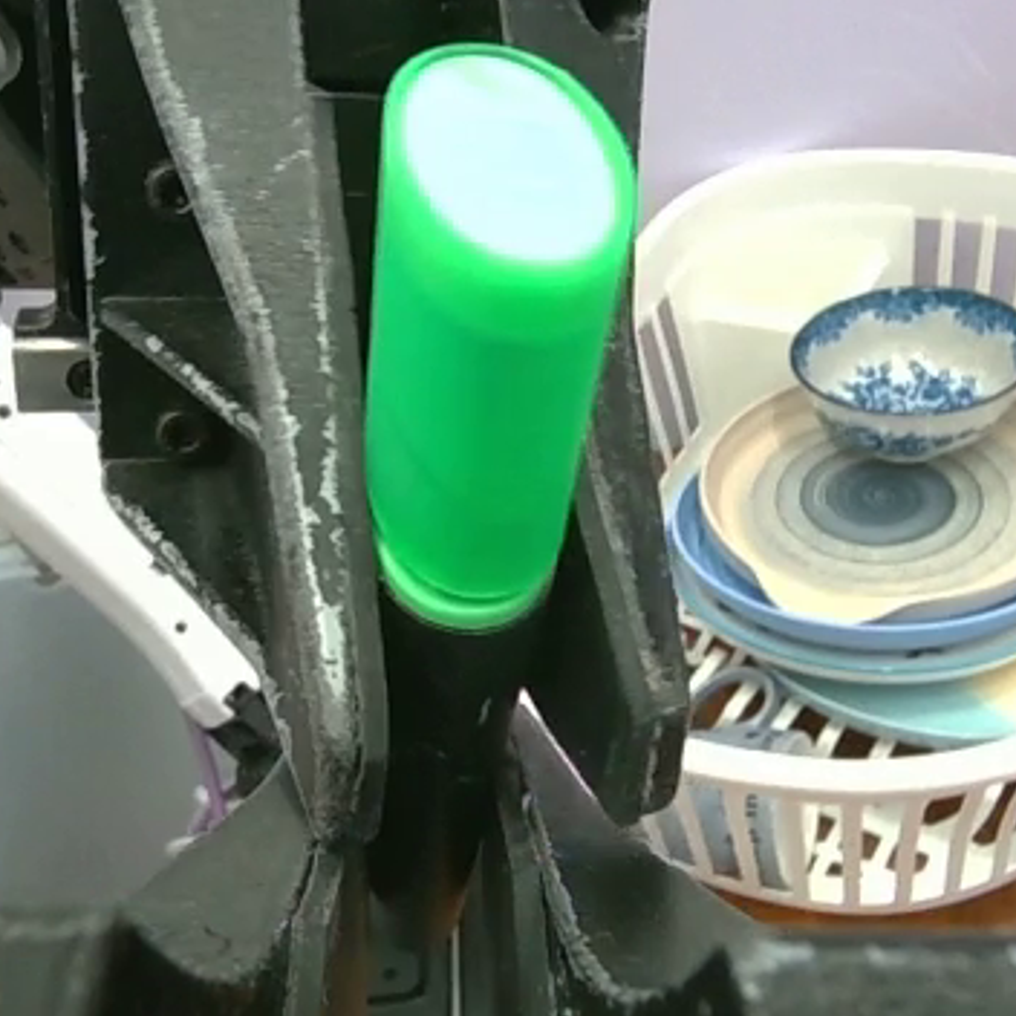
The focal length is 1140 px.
So between the small green plastic cap located at (x=506, y=163) and the blue-and-white bowl located at (x=910, y=370), which one is the smaller item in reality?

small green plastic cap

The blue-and-white bowl located at (x=910, y=370) is where the small green plastic cap located at (x=506, y=163) has to end up. Which way does it move, left or right?

right

In comparison to the small green plastic cap located at (x=506, y=163), how is the blue-and-white bowl located at (x=910, y=370) placed relative to the camera: farther or closer?

farther

